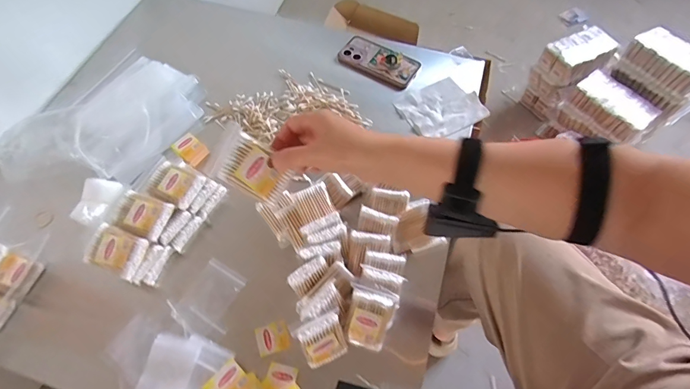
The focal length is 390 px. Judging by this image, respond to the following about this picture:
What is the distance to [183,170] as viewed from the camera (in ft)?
1.92

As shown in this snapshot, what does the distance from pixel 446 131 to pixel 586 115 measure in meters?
0.63

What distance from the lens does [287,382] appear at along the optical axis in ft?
1.69

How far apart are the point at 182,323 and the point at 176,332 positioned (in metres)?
0.01

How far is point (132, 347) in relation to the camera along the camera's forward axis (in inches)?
20.78

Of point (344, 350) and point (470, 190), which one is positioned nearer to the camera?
point (470, 190)

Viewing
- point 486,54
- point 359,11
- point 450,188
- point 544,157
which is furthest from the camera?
point 486,54

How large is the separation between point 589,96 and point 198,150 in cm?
101.9

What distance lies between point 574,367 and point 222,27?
0.92 meters

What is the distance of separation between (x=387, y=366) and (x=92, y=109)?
0.76 m

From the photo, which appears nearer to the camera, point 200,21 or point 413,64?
point 413,64

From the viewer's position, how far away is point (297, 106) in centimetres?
71.1

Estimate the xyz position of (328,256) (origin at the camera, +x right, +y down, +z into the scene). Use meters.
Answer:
(-0.023, 0.085, 0.529)

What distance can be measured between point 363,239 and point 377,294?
8.0cm

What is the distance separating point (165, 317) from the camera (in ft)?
1.80

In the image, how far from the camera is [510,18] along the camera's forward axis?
4.370ft

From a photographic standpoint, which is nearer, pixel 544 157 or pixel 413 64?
pixel 544 157

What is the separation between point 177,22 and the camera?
85.8cm

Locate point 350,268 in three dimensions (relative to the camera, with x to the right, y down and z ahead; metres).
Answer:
(0.008, 0.108, 0.563)

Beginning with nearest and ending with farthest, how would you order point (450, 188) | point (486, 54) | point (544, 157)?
1. point (544, 157)
2. point (450, 188)
3. point (486, 54)

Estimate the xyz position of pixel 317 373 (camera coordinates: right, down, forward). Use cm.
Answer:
(-3.6, 24.0, 52.0)

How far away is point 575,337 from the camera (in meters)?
0.45

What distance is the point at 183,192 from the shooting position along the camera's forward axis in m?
0.57
